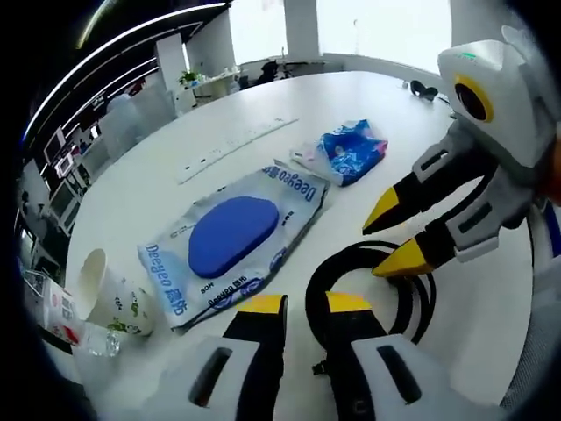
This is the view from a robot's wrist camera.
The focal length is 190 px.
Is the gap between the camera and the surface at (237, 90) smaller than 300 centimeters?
Yes.

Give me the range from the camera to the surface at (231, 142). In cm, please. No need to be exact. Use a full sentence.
The distance between the lens and the surface at (231, 142) is 34 centimeters.

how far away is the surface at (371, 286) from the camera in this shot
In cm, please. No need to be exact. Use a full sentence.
The estimated depth of the surface at (371, 286) from the camera is 15 centimeters.

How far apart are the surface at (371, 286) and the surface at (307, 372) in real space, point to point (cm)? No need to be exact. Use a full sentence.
The distance of the surface at (371, 286) from the surface at (307, 372) is about 9 centimeters.

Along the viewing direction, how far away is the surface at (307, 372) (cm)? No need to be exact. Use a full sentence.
The distance between the lens and the surface at (307, 372) is 10 centimeters.

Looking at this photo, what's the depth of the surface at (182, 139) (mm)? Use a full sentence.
The estimated depth of the surface at (182, 139) from the camera is 409 millimeters.

